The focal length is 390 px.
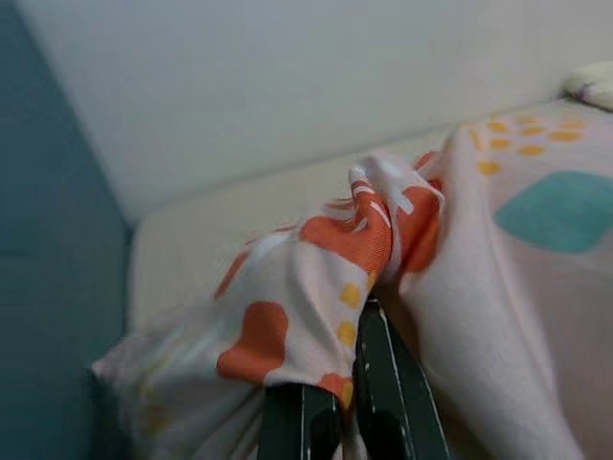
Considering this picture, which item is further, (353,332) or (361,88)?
(361,88)

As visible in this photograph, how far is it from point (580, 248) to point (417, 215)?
3.9 centimetres

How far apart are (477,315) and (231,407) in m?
0.057

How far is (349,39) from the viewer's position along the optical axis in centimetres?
83.0

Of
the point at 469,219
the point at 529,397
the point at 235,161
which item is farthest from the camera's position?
the point at 235,161

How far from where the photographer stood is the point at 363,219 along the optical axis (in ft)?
0.312

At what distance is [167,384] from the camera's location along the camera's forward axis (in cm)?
10.0

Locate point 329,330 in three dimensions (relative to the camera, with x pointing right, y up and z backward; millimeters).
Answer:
(4, -19, -73)

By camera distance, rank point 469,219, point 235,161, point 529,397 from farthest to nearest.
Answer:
point 235,161
point 469,219
point 529,397

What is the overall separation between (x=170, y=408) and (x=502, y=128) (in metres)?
0.130

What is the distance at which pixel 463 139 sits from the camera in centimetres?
11.2

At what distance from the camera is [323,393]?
0.225ft

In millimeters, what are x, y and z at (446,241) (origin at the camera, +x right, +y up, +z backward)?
(32, -3, -91)

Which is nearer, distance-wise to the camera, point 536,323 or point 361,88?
point 536,323

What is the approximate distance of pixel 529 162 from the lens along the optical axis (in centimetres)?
11.9

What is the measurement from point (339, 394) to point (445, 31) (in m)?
0.978

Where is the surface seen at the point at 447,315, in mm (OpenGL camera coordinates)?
(28, -18, -79)

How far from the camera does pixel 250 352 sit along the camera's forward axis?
82mm

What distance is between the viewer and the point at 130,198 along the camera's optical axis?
83.1cm

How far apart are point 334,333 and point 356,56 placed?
0.873m

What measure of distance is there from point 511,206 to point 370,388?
67mm

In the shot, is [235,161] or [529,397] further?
[235,161]

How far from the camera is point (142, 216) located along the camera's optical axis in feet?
2.798
